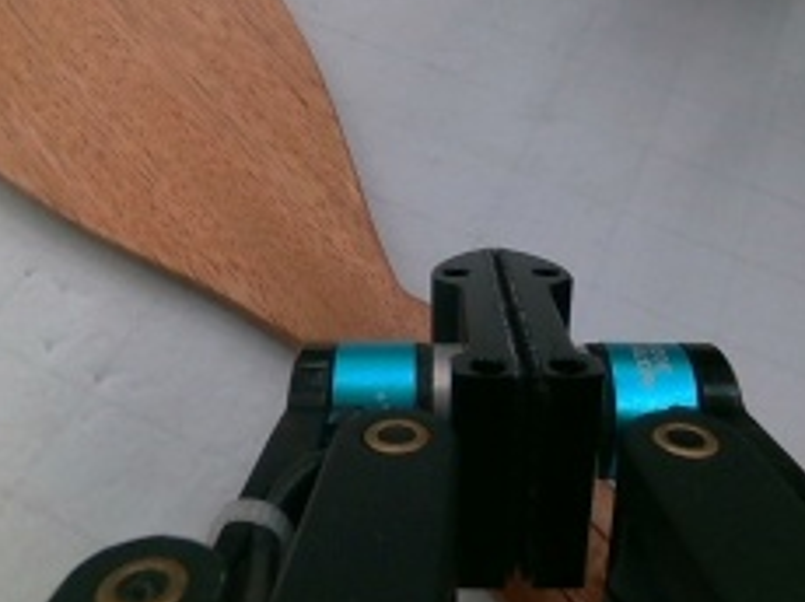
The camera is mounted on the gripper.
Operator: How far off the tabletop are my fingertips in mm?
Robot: 22 mm.
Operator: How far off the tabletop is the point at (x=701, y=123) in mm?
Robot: 0 mm.
